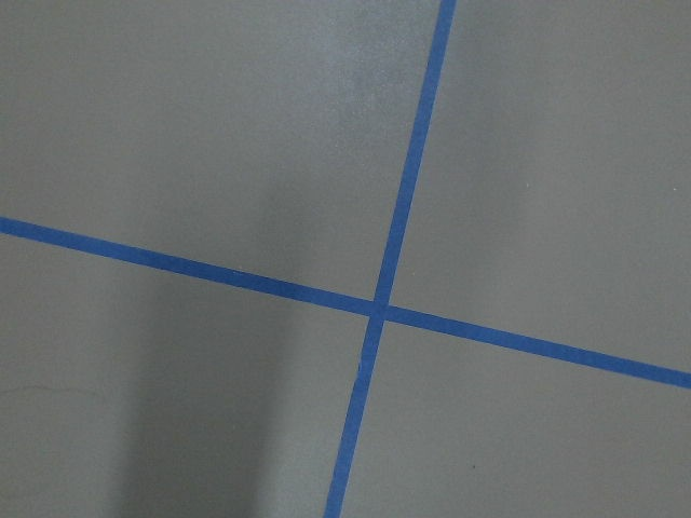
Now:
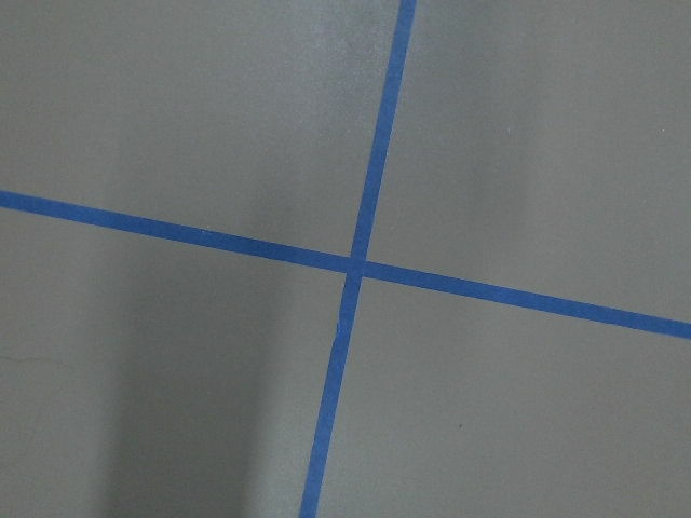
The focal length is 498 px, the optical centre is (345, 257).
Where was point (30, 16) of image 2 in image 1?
[77, 60]
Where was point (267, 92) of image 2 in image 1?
[300, 140]
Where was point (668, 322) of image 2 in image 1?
[675, 373]
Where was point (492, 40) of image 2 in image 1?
[516, 98]
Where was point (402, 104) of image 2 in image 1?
[428, 156]
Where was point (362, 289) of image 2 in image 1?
[384, 332]
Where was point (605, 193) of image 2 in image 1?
[618, 248]
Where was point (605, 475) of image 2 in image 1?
out of view
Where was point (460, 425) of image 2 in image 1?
[473, 466]
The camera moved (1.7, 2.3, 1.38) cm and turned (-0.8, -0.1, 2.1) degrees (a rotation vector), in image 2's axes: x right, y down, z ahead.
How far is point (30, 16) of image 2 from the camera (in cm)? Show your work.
Same point in image 1: (77, 60)
Lens distortion: small
Without the rotation = (77, 60) rotated by (0.8, 0.1, -2.1) degrees = (69, 62)
Disparity in y = 62 - 16 = 46 px
Pixels from centre = 62 - 257 = -195 px
Depth = (focal length * move down - pixels from centre * move ahead) / disparity = (498 * 2.3 - (-195) * 1.38) / 46 = (1145.4 - (-269.1)) / 46 = 1414.5 / 46 = 30.8 cm
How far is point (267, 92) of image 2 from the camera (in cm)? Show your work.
Same point in image 1: (300, 140)
Lens distortion: small
Without the rotation = (300, 140) rotated by (0.8, 0.1, -2.1) degrees = (296, 134)
Disparity in y = 134 - 92 = 42 px
Pixels from centre = 134 - 257 = -123 px
Depth = (focal length * move down - pixels from centre * move ahead) / disparity = (498 * 2.3 - (-123) * 1.38) / 42 = (1145.4 - (-169.74)) / 42 = 1315.14 / 42 = 31.3 cm
